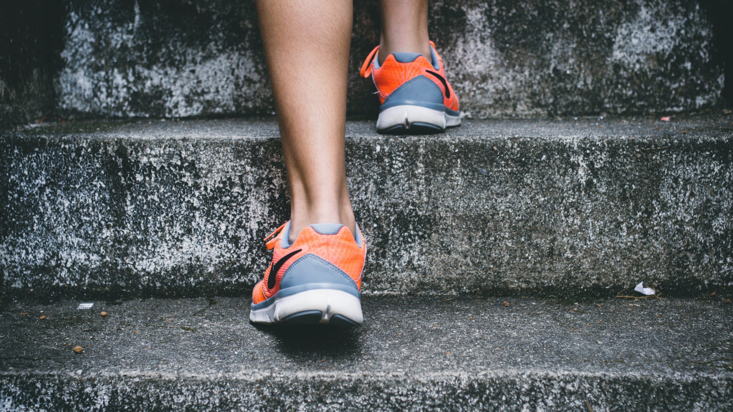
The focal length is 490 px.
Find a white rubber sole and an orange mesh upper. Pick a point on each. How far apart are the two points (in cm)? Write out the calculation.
White rubber sole: at (311, 305), depth ≈ 44.9 cm
Orange mesh upper: at (318, 247), depth ≈ 47.6 cm
Gap in the image plane ≈ 5.1 cm
Depth gap = 47.6 − 44.9 = 2.7 cm
Total distance = √(gap in the image plane² + depth gap²) = √(5.1² + 2.7²) = 5.8 cm
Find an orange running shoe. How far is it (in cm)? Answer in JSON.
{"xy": [312, 277], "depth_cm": 46.2}
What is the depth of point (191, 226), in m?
0.599
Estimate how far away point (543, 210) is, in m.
0.594
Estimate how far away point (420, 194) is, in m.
0.597
